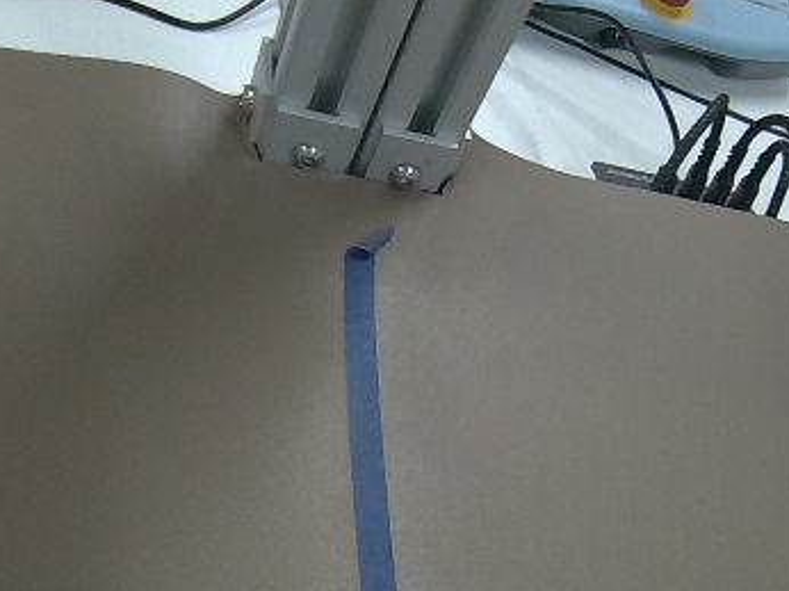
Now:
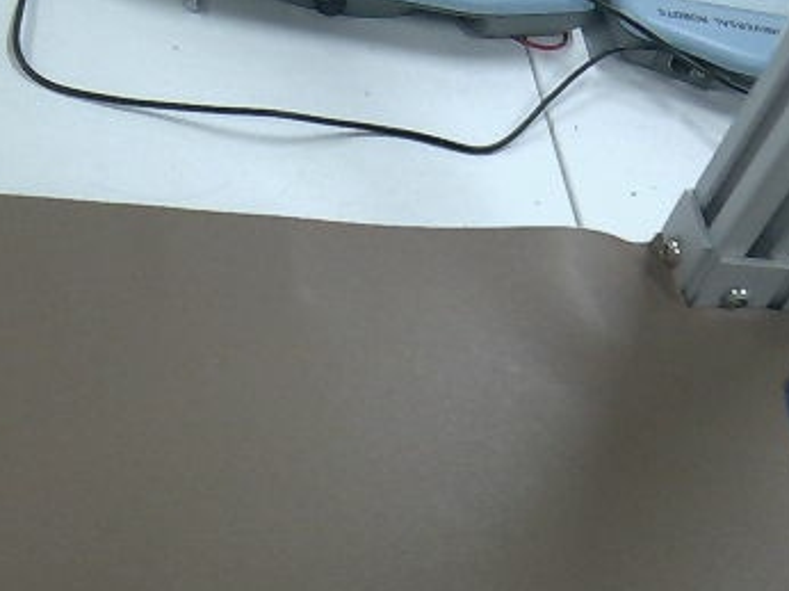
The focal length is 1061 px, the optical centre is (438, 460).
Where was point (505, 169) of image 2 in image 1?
[213, 46]
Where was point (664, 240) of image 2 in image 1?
[246, 91]
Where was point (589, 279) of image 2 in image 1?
[158, 119]
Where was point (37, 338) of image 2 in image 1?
out of view
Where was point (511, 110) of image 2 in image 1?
out of view
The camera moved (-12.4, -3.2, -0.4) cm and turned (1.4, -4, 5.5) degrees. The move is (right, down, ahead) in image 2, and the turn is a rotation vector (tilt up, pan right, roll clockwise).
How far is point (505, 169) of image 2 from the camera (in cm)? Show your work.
Same point in image 1: (213, 46)
Lens distortion: small
With the camera's turn undone = (213, 46) rotated by (-1.4, 4, -5.5) degrees = (255, 100)
Parallax in x = 255 − 505 = -250 px
Pixels from centre = 255 − 438 = -183 px
Depth = (focal length × move right − pixels from centre × move ahead) / parallax = (1061 × (-12.4) − (-183) × (-0.4)) / (-250) = (-13156.4 − 73.2) / (-250) = -13229.6 / (-250) = 52.9 cm
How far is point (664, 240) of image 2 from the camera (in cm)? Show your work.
Same point in image 1: (246, 91)
Lens distortion: small
With the camera's turn undone = (246, 91) rotated by (-1.4, 4, -5.5) degrees = (290, 140)
Parallax in x = 290 − 664 = -374 px
Pixels from centre = 290 − 438 = -148 px
Depth = (focal length × move right − pixels from centre × move ahead) / parallax = (1061 × (-12.4) − (-148) × (-0.4)) / (-374) = (-13156.4 − 59.2) / (-374) = -13215.6 / (-374) = 35.3 cm
